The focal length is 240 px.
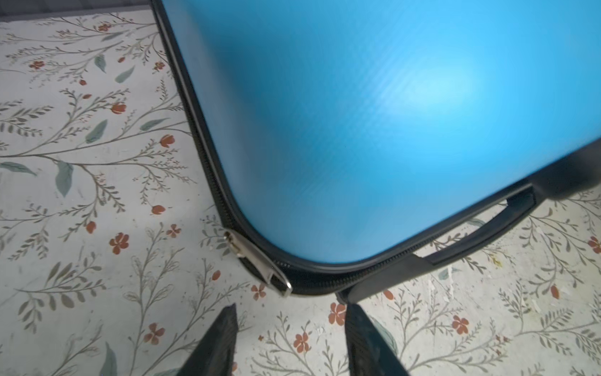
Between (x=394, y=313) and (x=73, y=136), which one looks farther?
(x=73, y=136)

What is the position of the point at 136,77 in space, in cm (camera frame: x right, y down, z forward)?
(-20.3, -12.8, 28.6)

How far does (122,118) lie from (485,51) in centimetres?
32.0

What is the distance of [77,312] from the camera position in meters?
0.183

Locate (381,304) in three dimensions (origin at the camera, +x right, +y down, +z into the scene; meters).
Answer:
(0.069, 0.092, 0.212)

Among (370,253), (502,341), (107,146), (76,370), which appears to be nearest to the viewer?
(370,253)

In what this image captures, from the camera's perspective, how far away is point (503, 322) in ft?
0.714

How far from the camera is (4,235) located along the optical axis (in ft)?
0.649

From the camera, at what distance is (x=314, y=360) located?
190mm

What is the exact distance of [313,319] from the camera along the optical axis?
0.201 metres

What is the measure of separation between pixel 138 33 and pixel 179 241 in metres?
0.289

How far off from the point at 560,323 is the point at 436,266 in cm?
17.1

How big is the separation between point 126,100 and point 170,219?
0.509ft

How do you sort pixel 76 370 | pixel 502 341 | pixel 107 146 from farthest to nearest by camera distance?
1. pixel 107 146
2. pixel 502 341
3. pixel 76 370

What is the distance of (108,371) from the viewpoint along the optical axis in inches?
6.74

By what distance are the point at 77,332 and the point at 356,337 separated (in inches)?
8.60

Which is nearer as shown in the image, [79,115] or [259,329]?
[259,329]

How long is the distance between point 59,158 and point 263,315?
9.79 inches

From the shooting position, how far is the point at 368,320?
83 mm

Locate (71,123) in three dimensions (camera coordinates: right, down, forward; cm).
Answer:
(-25.0, -6.6, 24.9)

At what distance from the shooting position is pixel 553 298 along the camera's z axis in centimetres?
23.1

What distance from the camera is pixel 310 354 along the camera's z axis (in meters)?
0.191
